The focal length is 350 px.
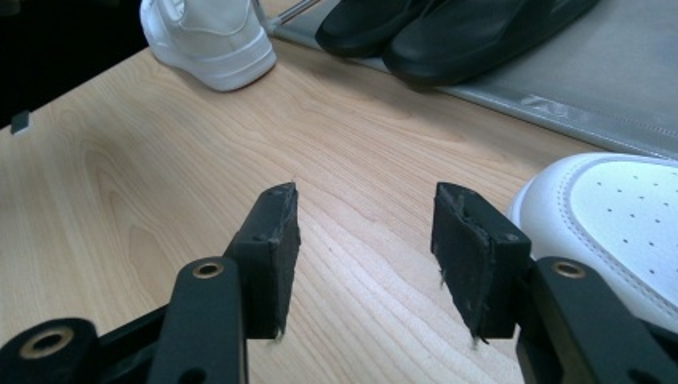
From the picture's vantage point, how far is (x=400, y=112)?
29.2 centimetres

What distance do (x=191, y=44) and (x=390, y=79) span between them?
19.9cm

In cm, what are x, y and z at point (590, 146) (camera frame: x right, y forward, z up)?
(16.8, 22.9, 3.0)

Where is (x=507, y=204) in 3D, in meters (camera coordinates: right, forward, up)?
(0.106, 0.216, -0.008)

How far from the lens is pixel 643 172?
0.149m

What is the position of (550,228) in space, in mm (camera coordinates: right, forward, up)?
(91, 148, -16)

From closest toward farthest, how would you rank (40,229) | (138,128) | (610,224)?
(610,224) → (40,229) → (138,128)

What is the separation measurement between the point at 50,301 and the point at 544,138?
37.1cm

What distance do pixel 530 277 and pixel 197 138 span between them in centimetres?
32.3

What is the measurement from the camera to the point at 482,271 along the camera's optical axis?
0.073 m

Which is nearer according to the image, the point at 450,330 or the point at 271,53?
the point at 450,330

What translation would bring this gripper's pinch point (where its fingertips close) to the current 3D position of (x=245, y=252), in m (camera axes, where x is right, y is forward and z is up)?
(-0.028, -0.040, -0.006)

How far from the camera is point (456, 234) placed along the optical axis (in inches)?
3.35

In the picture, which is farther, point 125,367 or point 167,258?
point 167,258

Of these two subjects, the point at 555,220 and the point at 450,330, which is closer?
the point at 555,220

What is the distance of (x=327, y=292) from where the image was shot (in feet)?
0.678

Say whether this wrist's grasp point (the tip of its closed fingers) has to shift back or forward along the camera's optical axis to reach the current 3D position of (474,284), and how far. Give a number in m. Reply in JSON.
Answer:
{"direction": "back", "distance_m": 0.036}

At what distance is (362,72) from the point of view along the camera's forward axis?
341 millimetres

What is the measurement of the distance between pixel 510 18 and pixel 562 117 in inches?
3.56

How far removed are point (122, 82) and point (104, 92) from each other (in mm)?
24

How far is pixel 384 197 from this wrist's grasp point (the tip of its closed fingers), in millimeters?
131

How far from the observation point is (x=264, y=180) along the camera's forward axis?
278 mm

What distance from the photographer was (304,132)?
0.304 meters

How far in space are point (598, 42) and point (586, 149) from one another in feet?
0.408

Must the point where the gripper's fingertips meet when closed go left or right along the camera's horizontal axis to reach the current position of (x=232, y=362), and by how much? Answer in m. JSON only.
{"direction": "left", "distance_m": 0.024}

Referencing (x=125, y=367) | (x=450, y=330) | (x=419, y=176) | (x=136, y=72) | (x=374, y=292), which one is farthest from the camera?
(x=136, y=72)

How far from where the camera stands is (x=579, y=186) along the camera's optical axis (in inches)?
5.94
